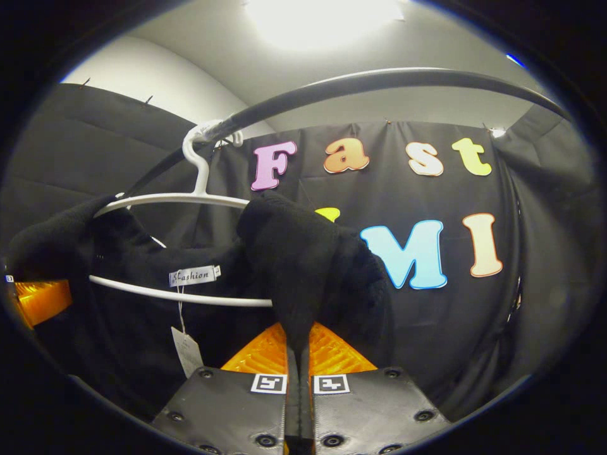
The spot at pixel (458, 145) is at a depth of 75.0 centimetres.
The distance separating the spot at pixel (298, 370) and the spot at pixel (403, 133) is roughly 118.9 centimetres.
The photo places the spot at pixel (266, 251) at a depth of 13.3 centimetres.
